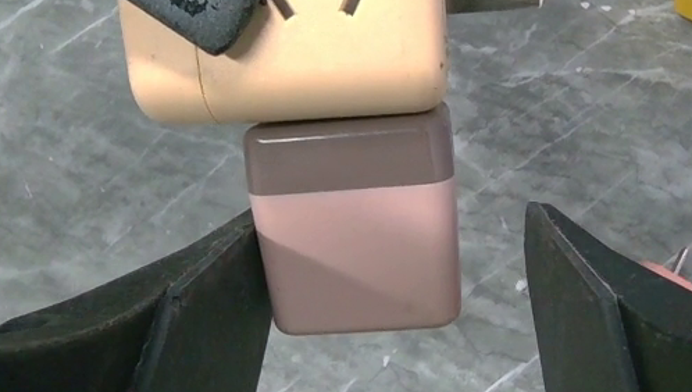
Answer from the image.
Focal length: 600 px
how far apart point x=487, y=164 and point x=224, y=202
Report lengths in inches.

4.9 inches

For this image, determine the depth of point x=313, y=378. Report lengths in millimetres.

277 millimetres

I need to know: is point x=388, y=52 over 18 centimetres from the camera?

no

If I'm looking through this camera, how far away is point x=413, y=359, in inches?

10.7 inches

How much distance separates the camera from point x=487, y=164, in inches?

11.1 inches

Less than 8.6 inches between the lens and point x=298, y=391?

no

